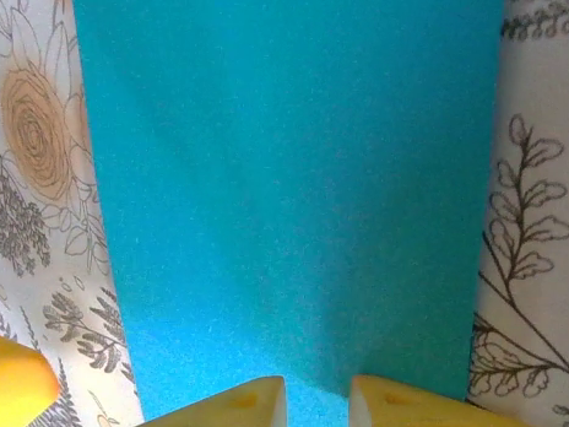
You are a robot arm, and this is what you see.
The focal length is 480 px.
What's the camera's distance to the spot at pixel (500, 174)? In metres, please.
About 0.063 m.
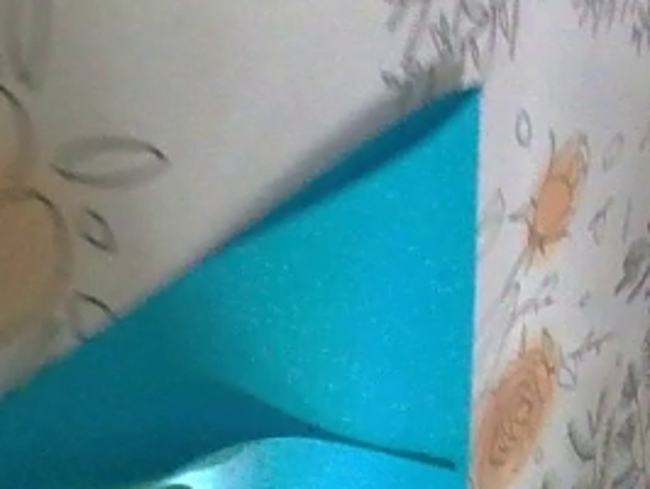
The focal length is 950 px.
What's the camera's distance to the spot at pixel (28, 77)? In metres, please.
About 0.065 m.
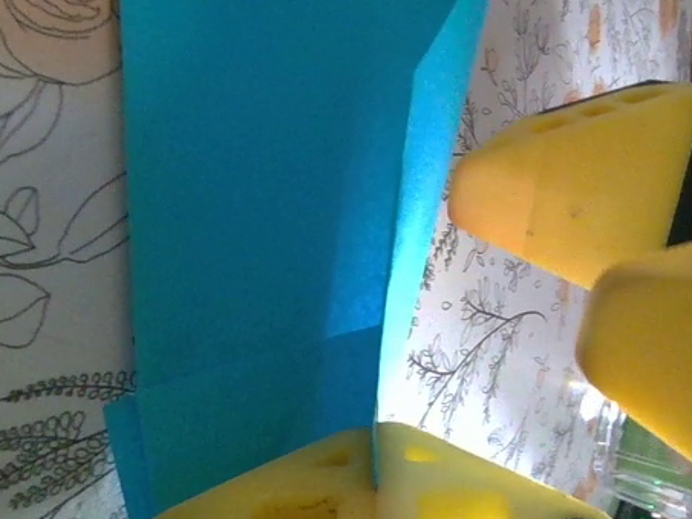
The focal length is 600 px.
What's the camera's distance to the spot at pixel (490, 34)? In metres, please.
About 0.175 m.
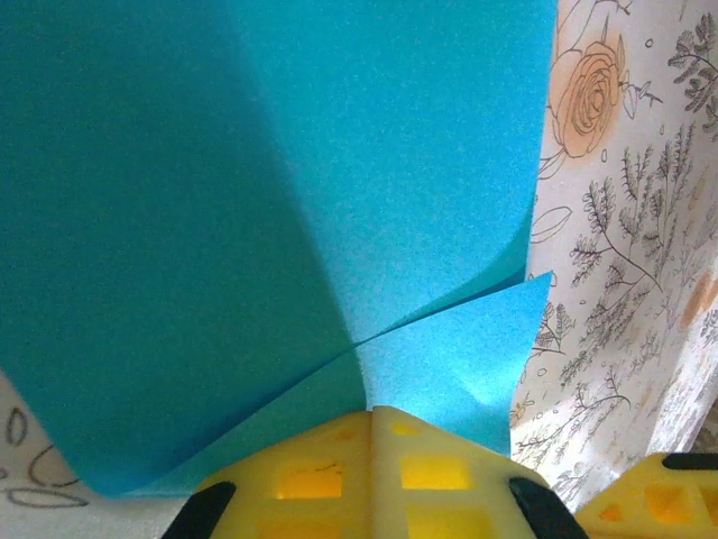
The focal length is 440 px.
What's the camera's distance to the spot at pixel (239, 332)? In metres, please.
About 0.066 m.
